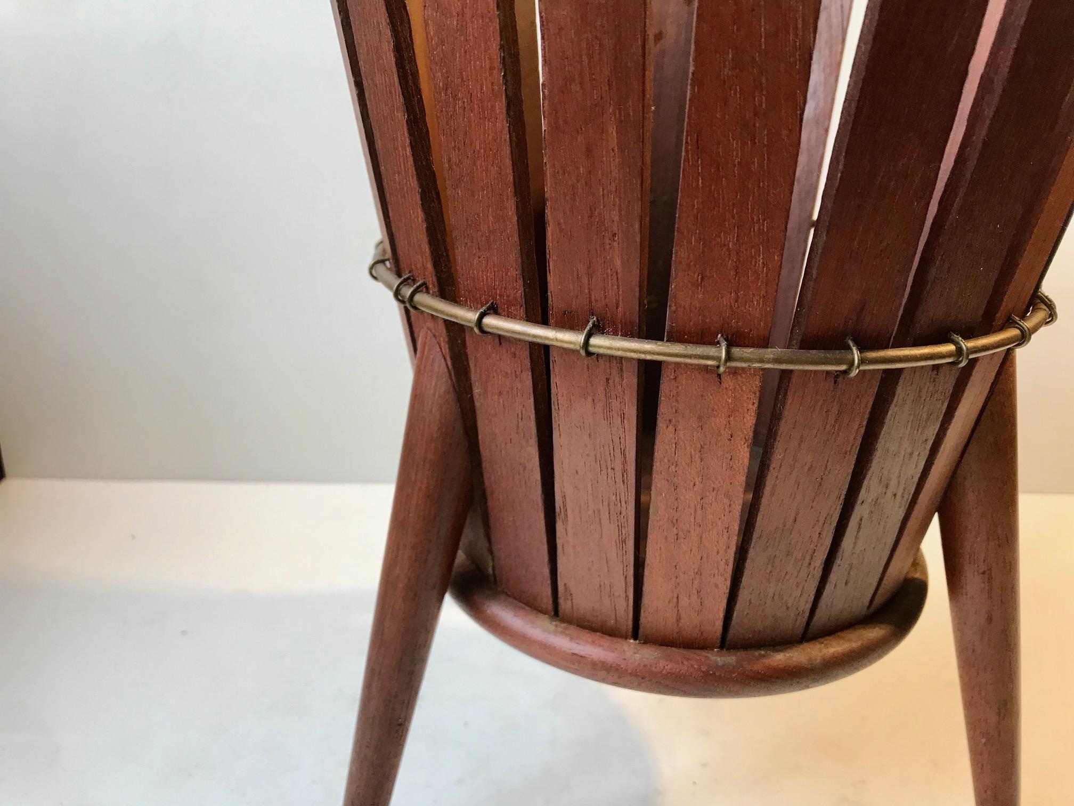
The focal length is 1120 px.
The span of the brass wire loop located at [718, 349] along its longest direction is 18.0 cm.
